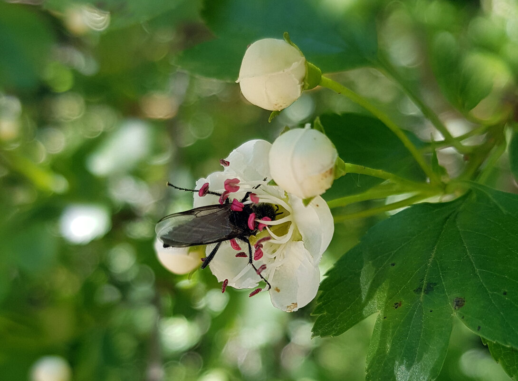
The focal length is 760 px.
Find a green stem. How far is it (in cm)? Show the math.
Pixel: (383, 119)
Edge pixels: (322, 75), (438, 179)
Size in pixels = √((438 - 322)² + (179 - 75)²) = 156 px
Actual size ≈ 1.4 cm
Distance = focal length · actual size / size in pixels = 760 · 1.4 / 156 = 6.8 cm
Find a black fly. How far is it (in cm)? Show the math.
Pixel: (215, 224)
Edge pixels: (155, 229), (274, 219)
Size in pixels = √((274 - 155)² + (229 - 219)²) = 119 px
Actual size ≈ 1.0 cm
Distance = focal length · actual size / size in pixels = 760 · 1.0 / 119 = 6.4 cm
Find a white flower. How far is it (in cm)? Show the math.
Pixel: (282, 231)
Edge pixels: (236, 149), (303, 305)
Size in pixels = √((303 - 236)² + (305 - 149)²) = 170 px
Actual size ≈ 1.5 cm
Distance = focal length · actual size / size in pixels = 760 · 1.5 / 170 = 6.7 cm
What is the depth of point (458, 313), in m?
0.061
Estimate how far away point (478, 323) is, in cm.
6.0
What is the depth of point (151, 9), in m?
0.083
